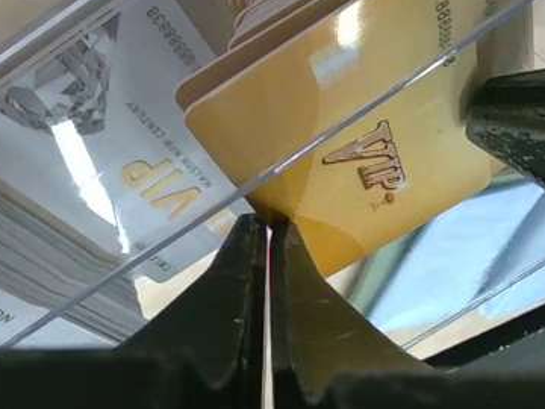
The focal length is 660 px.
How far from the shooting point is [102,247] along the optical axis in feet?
0.571

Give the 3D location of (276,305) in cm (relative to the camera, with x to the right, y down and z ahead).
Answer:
(0.1, 1.4, 9.5)

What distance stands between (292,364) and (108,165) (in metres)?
0.094

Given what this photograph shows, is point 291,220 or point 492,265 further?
point 492,265

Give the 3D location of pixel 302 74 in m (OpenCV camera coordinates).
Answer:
(0.005, -0.022, 0.110)

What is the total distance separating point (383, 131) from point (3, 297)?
3.27 inches

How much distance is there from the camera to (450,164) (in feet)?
0.504

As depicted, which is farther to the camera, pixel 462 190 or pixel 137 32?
pixel 462 190

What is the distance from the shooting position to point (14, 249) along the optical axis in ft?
0.461

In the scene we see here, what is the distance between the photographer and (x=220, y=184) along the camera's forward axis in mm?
175

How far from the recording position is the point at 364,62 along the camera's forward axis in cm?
11.4

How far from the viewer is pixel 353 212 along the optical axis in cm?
15.0

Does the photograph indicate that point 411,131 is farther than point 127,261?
No

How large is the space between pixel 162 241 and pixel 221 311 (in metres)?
0.090

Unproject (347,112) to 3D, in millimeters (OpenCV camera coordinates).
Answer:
(14, -17, 123)

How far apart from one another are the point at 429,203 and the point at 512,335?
0.290 metres

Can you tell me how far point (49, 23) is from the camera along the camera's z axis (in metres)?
0.128

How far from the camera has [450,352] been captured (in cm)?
39.4

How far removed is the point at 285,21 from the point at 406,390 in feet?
0.265

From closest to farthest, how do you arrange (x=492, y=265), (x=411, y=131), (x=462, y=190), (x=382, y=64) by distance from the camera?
1. (x=382, y=64)
2. (x=411, y=131)
3. (x=462, y=190)
4. (x=492, y=265)

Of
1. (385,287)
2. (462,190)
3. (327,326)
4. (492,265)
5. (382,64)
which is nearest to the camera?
(327,326)

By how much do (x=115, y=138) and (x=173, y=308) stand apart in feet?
0.215

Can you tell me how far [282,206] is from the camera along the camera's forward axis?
137 mm
